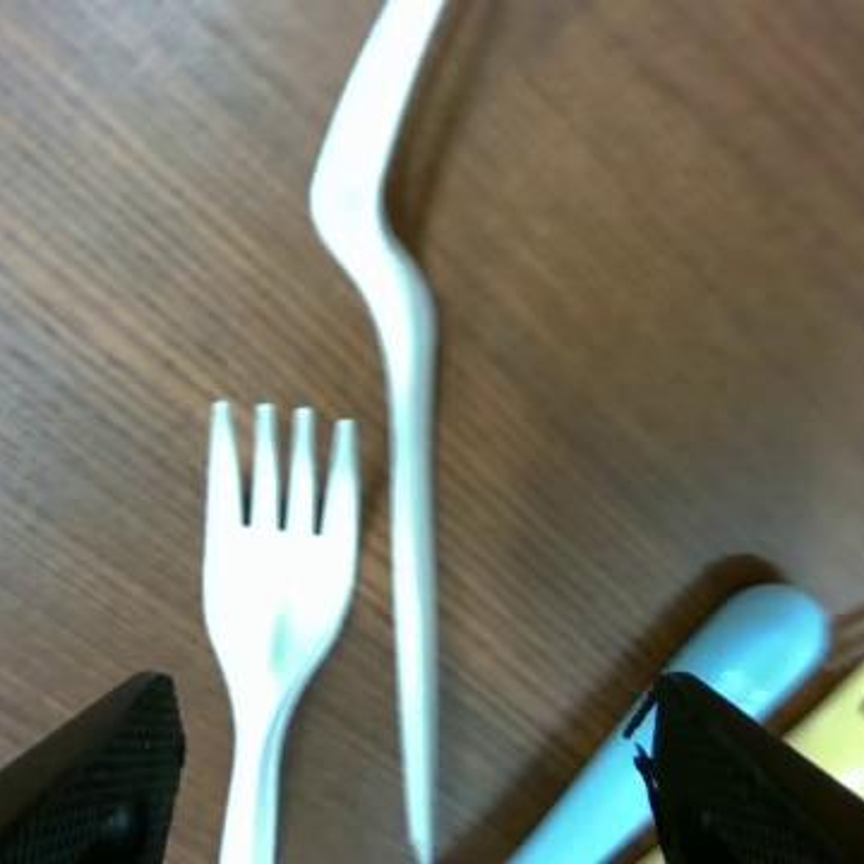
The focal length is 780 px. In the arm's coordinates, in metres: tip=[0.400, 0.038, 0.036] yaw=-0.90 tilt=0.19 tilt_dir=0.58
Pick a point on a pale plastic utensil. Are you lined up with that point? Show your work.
Pale plastic utensil: at (279, 562)
Where the gripper would land: (412, 547)
Offset right in the image ≈ -0.024 m
Offset up in the image ≈ -0.003 m
Image right, in the arm's axes = (cos(yaw), sin(yaw)) = (cos(-0.90), sin(-0.90)) = (0.622, -0.783)
Image up, in the arm's axes = (-sin(yaw), cos(yaw)) = (0.783, 0.622)
Move = offset right × image right + offset up × image up = -0.024 × (0.622, -0.783) + (-0.003) × (0.783, 0.622) = (-0.017, 0.017) m
New position = tip + move = (0.400, 0.038) + (-0.017, 0.017) = (0.383, 0.055) m
Distance to move = √((-0.017)² + 0.017²) = 0.024 m
Lined up (within 0.02 m)? 0.024 ≥ 0.02, so no
